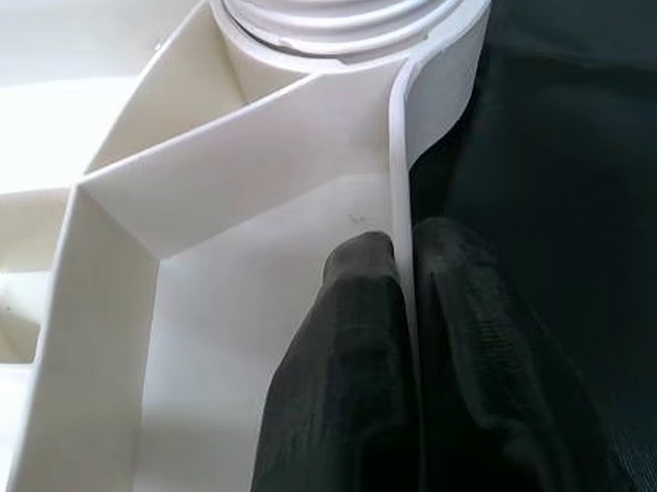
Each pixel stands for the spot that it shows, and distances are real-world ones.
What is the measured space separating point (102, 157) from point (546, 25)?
12.0cm

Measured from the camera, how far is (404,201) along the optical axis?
113 millimetres

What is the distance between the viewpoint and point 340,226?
138 millimetres

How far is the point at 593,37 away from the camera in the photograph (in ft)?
0.503

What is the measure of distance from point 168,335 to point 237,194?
3.5 cm

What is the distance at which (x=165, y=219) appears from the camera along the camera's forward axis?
134 millimetres

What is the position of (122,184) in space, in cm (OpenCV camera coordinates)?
(-4.2, -1.3, 12.4)

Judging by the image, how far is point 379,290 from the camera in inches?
2.76

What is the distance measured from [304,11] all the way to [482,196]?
6.2 centimetres

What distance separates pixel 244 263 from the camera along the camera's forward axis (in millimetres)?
140

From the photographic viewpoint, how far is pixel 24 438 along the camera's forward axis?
4.67 inches

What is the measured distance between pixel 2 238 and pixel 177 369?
0.056m

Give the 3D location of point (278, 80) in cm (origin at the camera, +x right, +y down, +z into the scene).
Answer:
(-1.0, -3.5, 12.4)

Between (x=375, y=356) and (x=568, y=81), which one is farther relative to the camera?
(x=568, y=81)

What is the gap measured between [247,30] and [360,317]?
79mm

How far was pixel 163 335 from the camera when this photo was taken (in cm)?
13.7

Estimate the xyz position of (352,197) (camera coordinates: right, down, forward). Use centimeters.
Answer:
(0.6, -1.1, 14.0)

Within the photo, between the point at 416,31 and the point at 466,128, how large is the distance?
4.6cm

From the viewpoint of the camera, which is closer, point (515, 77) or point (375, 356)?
point (375, 356)

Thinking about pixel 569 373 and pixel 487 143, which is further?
pixel 487 143

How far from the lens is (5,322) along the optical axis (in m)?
0.158
